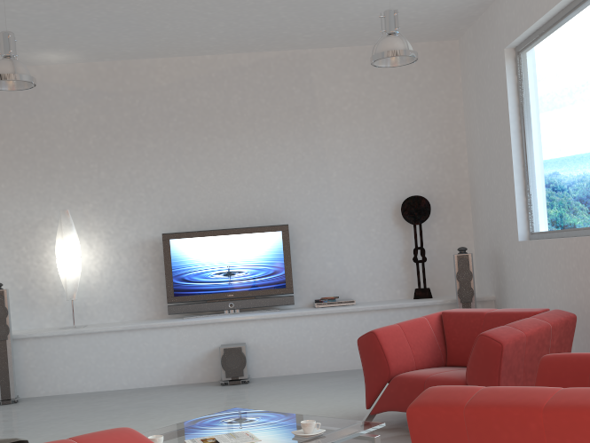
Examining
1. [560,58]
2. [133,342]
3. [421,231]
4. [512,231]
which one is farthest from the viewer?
[421,231]

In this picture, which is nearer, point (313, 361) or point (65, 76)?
point (313, 361)

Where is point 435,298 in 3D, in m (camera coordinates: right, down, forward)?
(1.50, 0.83, 8.40)

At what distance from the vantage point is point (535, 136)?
7.11 m

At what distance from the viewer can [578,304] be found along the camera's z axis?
6.05m

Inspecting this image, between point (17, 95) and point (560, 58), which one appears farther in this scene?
point (17, 95)

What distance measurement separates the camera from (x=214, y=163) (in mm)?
8721

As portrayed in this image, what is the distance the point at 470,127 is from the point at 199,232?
3.18 metres

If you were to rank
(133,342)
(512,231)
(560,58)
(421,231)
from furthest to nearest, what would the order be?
(421,231) > (133,342) > (512,231) > (560,58)

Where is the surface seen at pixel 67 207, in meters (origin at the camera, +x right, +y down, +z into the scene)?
(-2.48, -0.15, 8.62)

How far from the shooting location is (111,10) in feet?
23.1

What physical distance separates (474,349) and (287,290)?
13.0 feet

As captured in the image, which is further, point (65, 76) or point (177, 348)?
point (65, 76)

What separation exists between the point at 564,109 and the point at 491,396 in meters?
4.30

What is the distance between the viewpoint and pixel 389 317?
8.15m

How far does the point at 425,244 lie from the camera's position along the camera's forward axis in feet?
28.9

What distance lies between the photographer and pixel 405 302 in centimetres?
820

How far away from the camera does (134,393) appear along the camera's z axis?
763cm

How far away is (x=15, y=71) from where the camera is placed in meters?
6.03

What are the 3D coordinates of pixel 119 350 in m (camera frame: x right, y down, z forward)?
(-1.79, 1.31, 7.98)

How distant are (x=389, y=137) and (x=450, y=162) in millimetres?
741

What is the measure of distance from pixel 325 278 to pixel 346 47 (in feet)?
8.47

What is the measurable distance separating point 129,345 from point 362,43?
411cm
